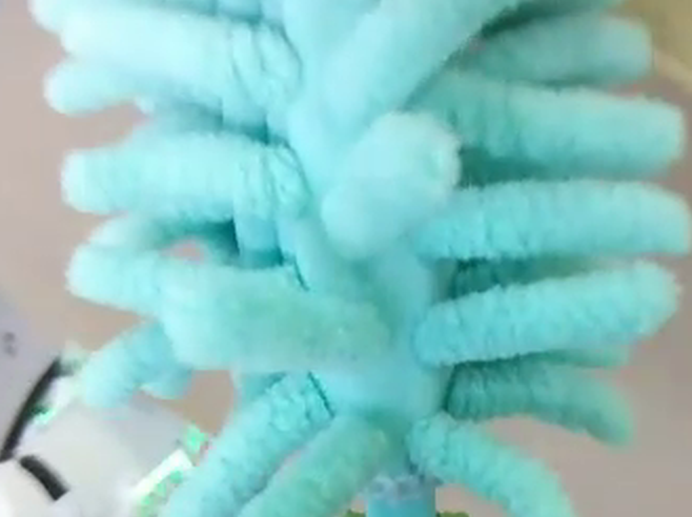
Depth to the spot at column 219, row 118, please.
Approximately 102 mm.
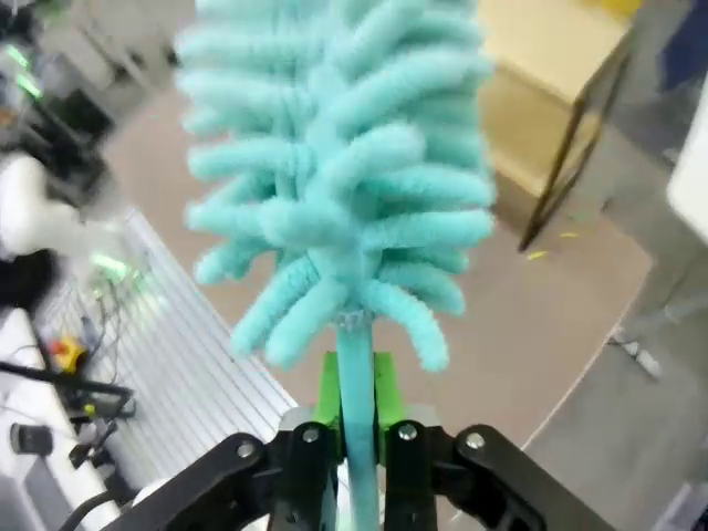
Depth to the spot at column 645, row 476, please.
Approximately 1089 mm.
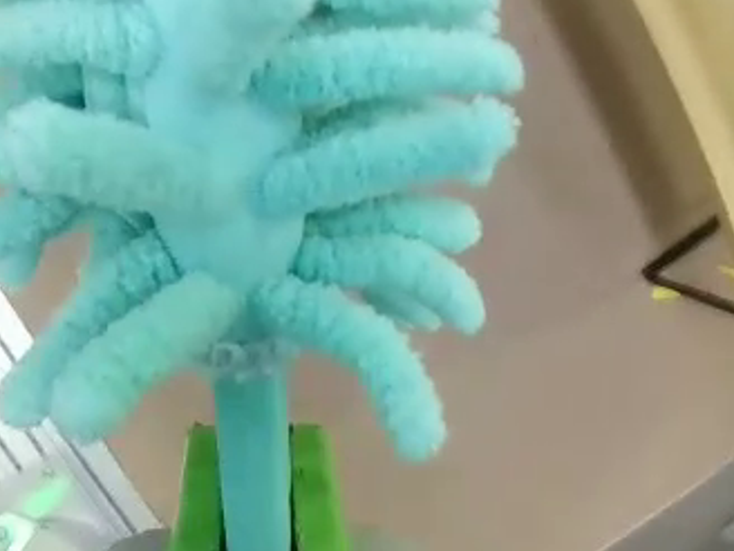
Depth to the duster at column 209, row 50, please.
Approximately 84 mm.
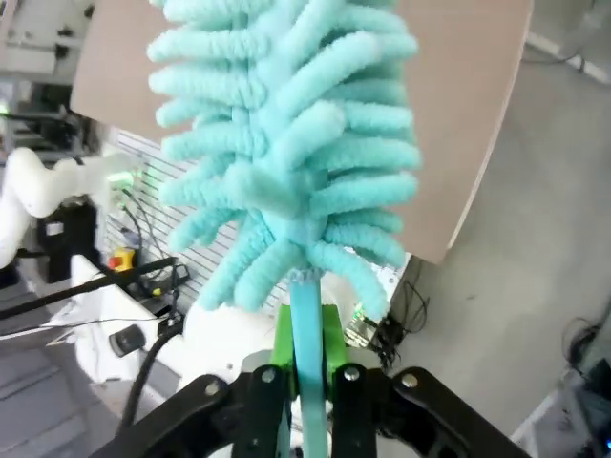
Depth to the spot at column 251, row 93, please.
Approximately 86 mm.
